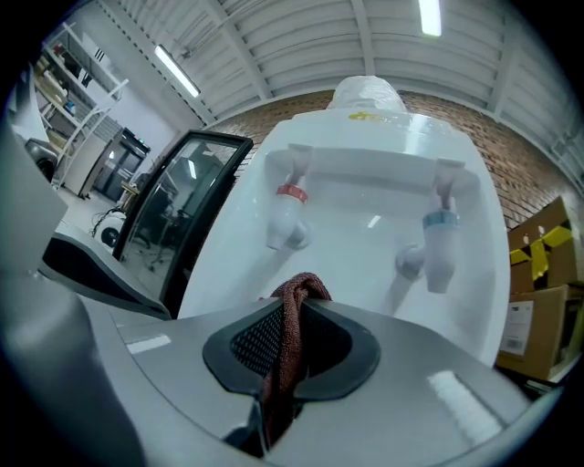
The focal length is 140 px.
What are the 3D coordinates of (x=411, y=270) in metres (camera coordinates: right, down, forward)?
(0.098, 0.034, 0.093)

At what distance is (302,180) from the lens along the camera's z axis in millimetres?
102

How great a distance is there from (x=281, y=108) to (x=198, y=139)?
3.783 feet

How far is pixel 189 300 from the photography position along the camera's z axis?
117mm

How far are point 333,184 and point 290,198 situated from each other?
7.8cm

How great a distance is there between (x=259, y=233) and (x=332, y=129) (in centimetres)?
15.0

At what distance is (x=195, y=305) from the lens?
0.115 meters

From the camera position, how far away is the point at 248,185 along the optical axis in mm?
152

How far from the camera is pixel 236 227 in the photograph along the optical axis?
5.61 inches

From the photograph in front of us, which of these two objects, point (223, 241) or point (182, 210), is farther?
point (182, 210)

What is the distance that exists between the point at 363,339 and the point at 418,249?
0.309ft

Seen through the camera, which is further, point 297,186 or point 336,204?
point 336,204

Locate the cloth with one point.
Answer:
(286, 356)

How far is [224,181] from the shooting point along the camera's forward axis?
448 millimetres

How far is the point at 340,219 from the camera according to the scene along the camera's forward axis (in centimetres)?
13.2

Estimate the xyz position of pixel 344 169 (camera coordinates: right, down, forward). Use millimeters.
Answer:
(55, -66, 139)

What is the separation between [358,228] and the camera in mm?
122

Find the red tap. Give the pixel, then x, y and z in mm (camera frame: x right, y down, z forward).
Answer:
(286,213), at (-5, -11, 93)

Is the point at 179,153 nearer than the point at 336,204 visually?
No
